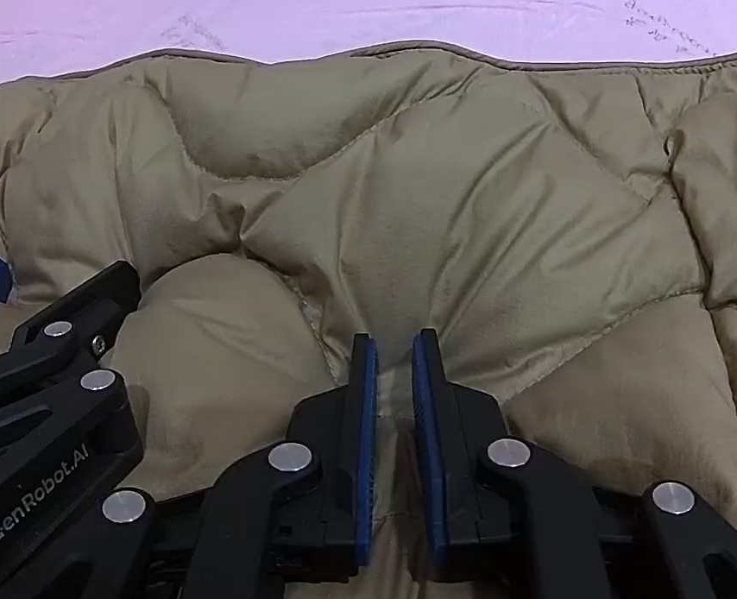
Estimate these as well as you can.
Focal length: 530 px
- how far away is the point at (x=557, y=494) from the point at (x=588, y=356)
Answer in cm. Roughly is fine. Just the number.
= 4
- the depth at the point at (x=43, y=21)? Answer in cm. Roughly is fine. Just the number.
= 39
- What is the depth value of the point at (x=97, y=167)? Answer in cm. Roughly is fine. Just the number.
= 15
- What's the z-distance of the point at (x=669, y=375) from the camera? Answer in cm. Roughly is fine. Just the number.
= 9
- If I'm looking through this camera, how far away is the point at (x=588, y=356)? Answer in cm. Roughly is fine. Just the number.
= 10
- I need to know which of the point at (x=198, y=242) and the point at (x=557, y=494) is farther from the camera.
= point at (x=198, y=242)
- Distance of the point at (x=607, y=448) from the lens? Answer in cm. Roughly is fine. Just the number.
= 9
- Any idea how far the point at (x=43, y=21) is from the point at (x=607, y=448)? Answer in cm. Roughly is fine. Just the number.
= 55
